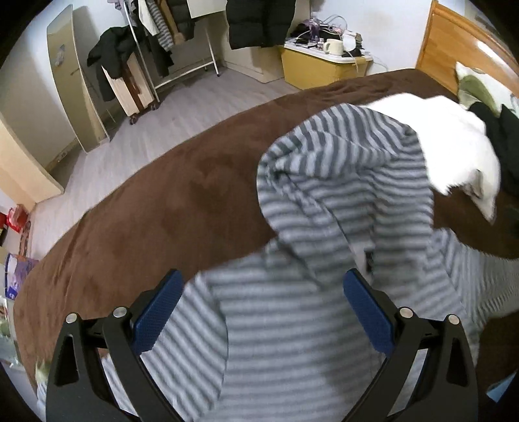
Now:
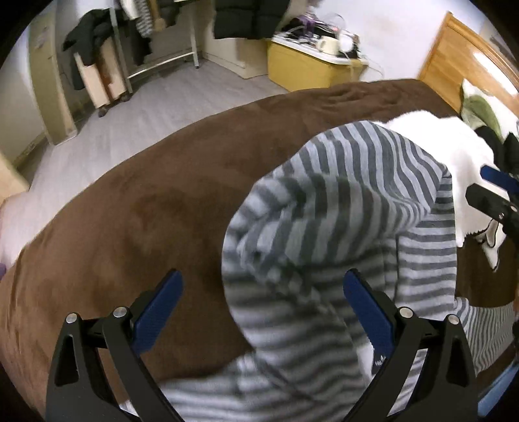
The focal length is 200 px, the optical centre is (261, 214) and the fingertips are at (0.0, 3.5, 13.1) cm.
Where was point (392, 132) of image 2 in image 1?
[364, 108]
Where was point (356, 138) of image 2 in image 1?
[336, 114]
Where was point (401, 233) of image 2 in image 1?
[375, 170]
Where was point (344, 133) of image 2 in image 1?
[329, 113]
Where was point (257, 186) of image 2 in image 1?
[275, 141]
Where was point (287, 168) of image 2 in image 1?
[292, 132]
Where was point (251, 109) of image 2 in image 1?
[270, 106]
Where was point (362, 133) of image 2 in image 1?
[340, 111]
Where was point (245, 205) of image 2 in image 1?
[269, 150]
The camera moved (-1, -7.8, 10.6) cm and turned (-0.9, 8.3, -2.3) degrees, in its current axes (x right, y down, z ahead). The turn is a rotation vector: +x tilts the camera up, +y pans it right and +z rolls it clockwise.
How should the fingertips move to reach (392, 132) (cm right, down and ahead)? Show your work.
Same point in image 1: (364, 108)
Lens distortion: large, but it has little effect on this depth
With the camera's turn undone = (364, 108) rotated by (0.9, -8.3, 2.3) degrees = (334, 114)
Parallax in x = 334 - 392 = -58 px
Pixels from centre = 334 - 261 = 73 px
Depth = (focal length * move right - pixels from centre * move ahead) / parallax = (200 * (-1) - 73 * 10.6) / (-58) = (-200 - 773.8) / (-58) = -973.8 / (-58) = 16.8 cm
Right of the camera ≈ 14.2 cm
Down from the camera ≈ -8.9 cm
From the fingertips = (right, down, depth) - fingertips = (14.2, -8.9, 16.8) - (0.0, 3.5, 13.1) = (14.2, -12.4, 3.7) cm
Between the fingers? no
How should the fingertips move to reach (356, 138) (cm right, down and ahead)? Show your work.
Same point in image 1: (336, 114)
Lens distortion: too large to triangulate
Depth ≈ 16.8 cm
Right of the camera ≈ 9.2 cm
Down from the camera ≈ -7.4 cm
From the fingertips = (right, down, depth) - fingertips = (9.2, -7.4, 16.8) - (0.0, 3.5, 13.1) = (9.2, -10.9, 3.7) cm
Between the fingers? no
